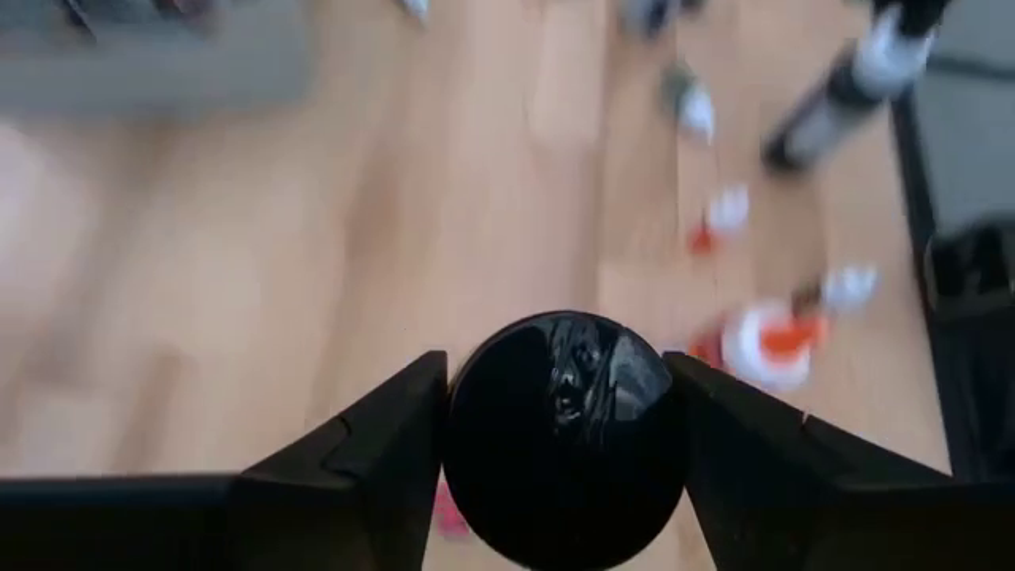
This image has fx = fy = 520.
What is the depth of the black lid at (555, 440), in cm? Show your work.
Real size ~ 4.2 cm
Opposite edges: (444, 440), (685, 440)
Size in pixels = 685 - 444 = 241 px
Depth = focal length * real size / size in pixels = 520 * 4.2 / 241 = 9.1 cm
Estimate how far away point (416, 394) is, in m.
0.08
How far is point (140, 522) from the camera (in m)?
0.04
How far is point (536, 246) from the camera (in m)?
0.29
